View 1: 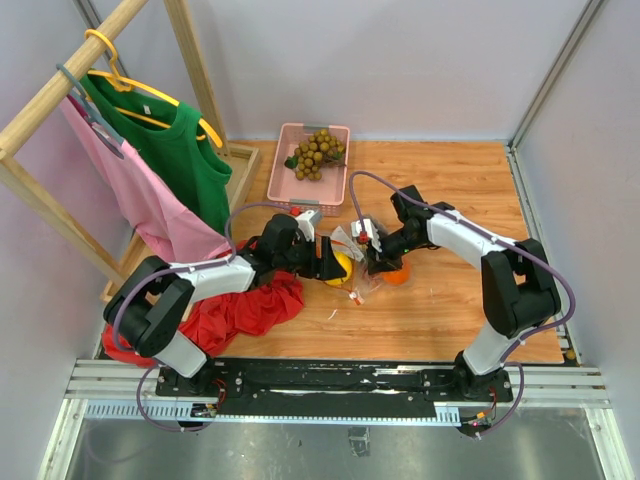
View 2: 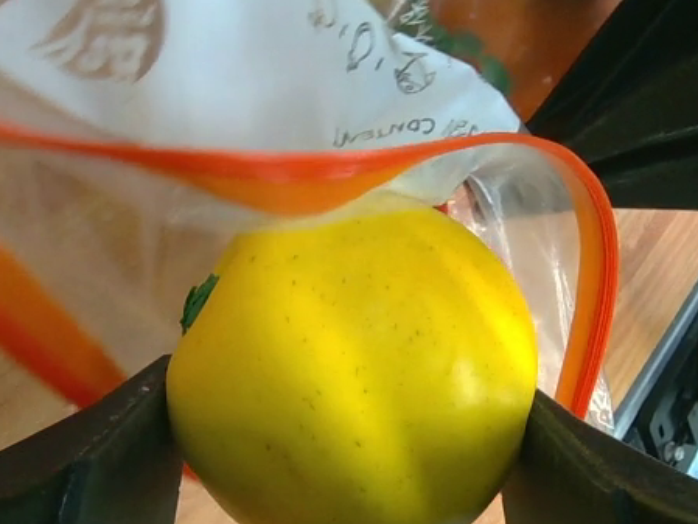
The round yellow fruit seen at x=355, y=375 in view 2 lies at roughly 10 centimeters from the camera.
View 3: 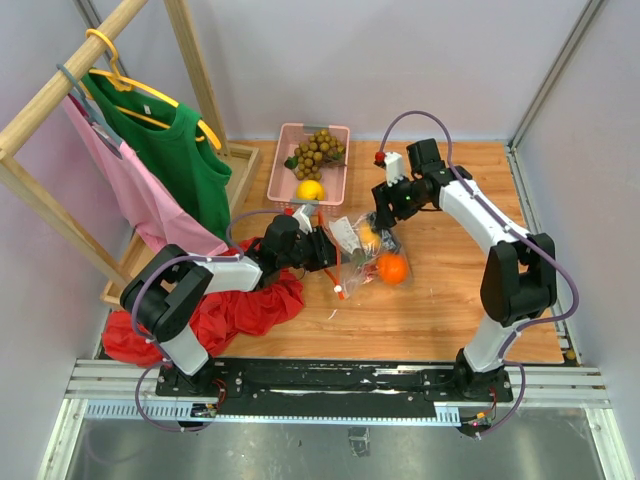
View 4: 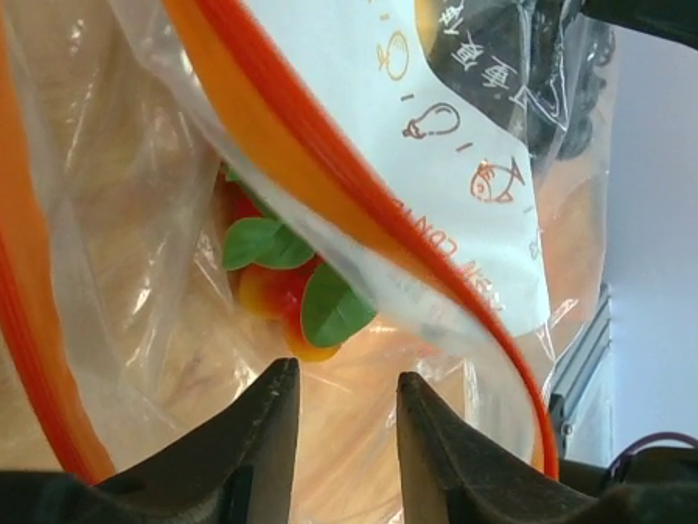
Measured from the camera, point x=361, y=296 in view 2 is 10 centimeters away.
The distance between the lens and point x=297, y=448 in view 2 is 10 centimeters.
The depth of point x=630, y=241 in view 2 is 37 centimeters.
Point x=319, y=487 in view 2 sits 10 centimeters from the camera.
